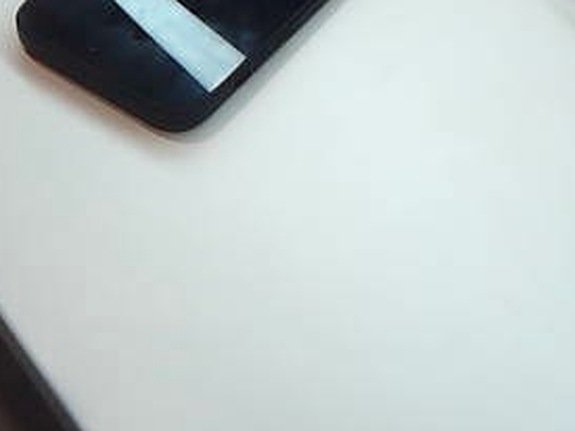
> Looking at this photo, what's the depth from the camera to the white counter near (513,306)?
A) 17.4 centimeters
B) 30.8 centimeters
B
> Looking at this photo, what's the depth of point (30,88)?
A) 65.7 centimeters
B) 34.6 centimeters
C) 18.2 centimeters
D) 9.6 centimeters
B
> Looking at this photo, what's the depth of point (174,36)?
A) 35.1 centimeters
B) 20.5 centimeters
A
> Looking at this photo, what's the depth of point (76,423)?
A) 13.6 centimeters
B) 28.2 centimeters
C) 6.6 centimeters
B
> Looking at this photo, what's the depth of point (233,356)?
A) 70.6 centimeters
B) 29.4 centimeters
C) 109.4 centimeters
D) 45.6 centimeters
B
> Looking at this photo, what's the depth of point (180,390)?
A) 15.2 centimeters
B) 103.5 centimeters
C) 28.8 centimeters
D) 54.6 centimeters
C
